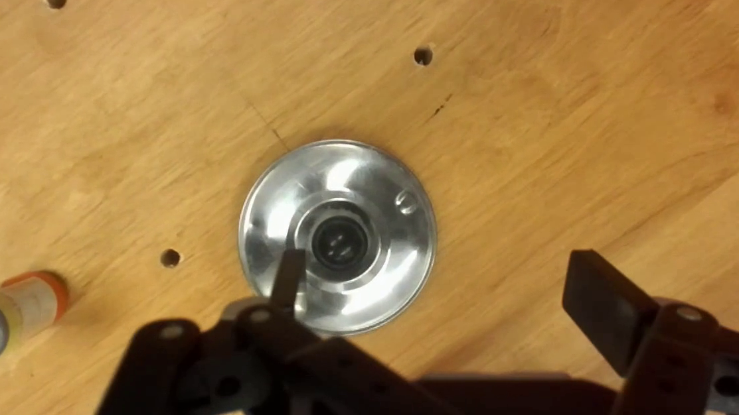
1. So how far away from us is the lid seen at (348, 231) in this picture?
a. 7 centimetres
b. 23 centimetres
c. 10 centimetres
d. 15 centimetres
b
2. please estimate depth for the spot at pixel (164, 392)
a. 9 centimetres
b. 18 centimetres
a
3. which is deeper the spot at pixel (677, 219) or the spot at pixel (677, 396)
a. the spot at pixel (677, 396)
b. the spot at pixel (677, 219)
b
4. depth of the spot at pixel (284, 338)
a. 10 centimetres
b. 6 centimetres
a
5. Checking: how far is the spot at pixel (31, 183) from my camera right now?
a. 23 centimetres
b. 50 centimetres
a
6. Say the depth of the spot at pixel (508, 26).
a. 98 centimetres
b. 49 centimetres
c. 24 centimetres
d. 199 centimetres
c
